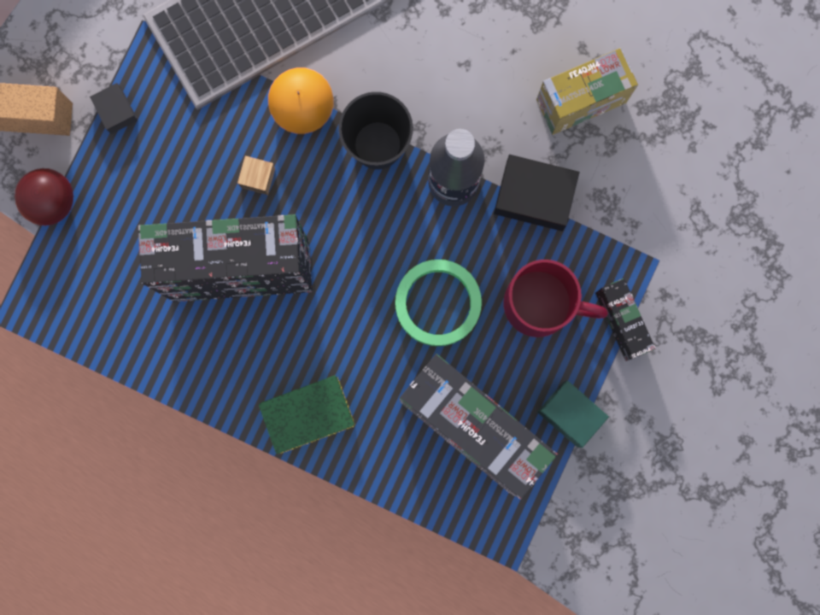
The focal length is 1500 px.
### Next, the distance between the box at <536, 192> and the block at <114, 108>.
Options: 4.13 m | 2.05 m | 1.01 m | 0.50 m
0.50 m

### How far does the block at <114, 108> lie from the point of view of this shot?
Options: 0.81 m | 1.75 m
1.75 m

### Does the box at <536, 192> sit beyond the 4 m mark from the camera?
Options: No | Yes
No

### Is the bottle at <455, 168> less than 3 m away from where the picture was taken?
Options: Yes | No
Yes

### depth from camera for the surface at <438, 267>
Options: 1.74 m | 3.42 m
1.74 m

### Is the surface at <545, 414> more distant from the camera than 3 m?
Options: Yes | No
No

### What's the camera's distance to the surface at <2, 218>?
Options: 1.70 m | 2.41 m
2.41 m

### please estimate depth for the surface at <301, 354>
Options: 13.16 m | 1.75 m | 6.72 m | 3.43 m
1.75 m

